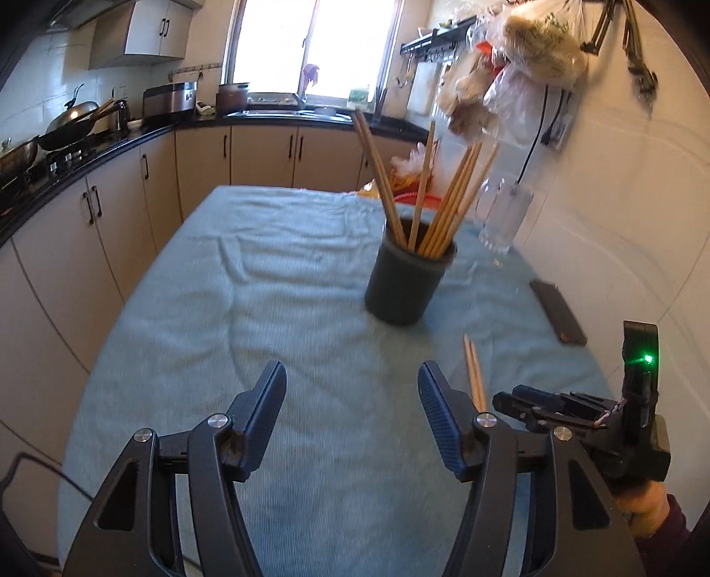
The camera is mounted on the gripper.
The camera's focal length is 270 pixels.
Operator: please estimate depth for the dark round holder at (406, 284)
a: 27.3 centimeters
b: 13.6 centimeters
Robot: a: 27.3 centimeters
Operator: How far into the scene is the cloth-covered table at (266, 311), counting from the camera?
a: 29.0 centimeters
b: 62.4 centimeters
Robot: a: 29.0 centimeters
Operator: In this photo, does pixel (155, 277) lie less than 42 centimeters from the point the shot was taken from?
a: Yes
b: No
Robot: a: Yes
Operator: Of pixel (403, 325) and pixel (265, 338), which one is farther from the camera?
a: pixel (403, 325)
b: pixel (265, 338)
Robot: a: pixel (403, 325)
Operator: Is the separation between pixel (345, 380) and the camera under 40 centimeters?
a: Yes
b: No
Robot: a: Yes
